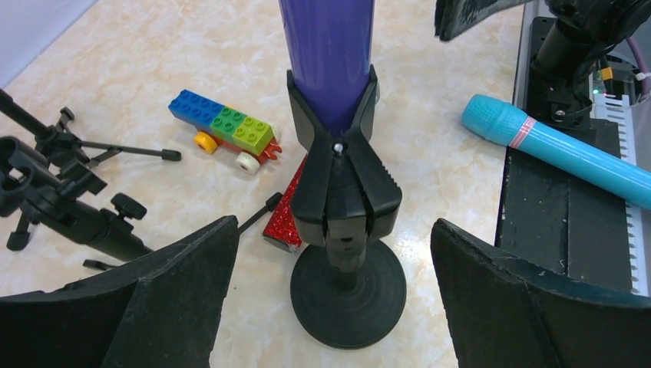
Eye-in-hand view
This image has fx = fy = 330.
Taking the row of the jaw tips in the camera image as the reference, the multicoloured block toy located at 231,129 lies above it.
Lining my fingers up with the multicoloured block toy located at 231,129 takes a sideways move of 11 cm left.
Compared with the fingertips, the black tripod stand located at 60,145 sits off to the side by 29 cm left.
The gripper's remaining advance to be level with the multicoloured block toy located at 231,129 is 20 cm.
